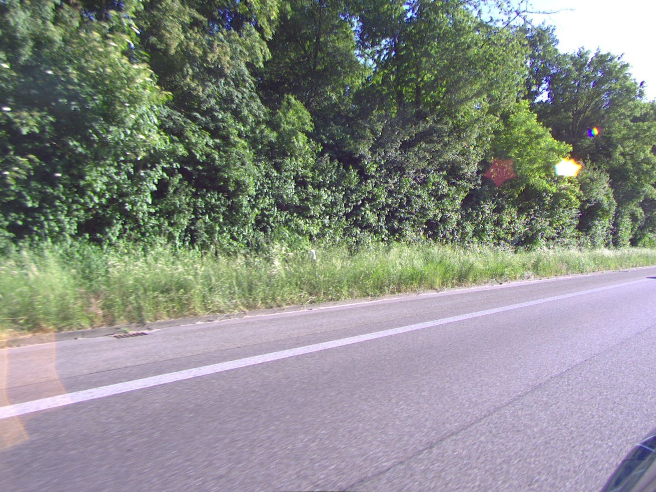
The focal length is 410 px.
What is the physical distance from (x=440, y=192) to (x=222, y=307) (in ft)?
45.3

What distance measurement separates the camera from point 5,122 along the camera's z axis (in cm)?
915

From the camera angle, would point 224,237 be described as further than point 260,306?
Yes

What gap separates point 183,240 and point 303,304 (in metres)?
4.69

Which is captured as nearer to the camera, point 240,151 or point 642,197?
point 240,151

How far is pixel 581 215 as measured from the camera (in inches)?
1246

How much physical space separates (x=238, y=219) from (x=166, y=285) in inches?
208

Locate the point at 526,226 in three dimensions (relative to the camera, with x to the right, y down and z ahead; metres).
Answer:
(12.20, -1.15, 25.17)

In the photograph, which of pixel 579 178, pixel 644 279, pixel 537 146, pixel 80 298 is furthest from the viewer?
pixel 579 178

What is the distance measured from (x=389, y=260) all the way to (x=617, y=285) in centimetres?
904

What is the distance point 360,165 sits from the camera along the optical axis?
1678 cm

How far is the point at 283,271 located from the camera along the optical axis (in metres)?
9.55

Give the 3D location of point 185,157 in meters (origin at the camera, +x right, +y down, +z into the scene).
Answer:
(-4.12, -2.45, 11.62)

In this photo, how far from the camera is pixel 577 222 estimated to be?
30.5 meters

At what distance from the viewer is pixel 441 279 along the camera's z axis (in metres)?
13.4

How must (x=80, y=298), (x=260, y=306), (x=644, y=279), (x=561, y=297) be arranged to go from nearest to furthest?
(x=80, y=298)
(x=260, y=306)
(x=561, y=297)
(x=644, y=279)

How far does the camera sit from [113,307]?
7071 millimetres

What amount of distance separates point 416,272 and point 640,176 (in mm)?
39066

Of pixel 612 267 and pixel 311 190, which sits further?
pixel 612 267

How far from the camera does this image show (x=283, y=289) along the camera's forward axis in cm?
946

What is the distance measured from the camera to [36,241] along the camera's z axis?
9367 millimetres

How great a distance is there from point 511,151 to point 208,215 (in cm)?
1822

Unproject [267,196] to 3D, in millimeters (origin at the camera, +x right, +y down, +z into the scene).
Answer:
(-1995, -1553, 13252)
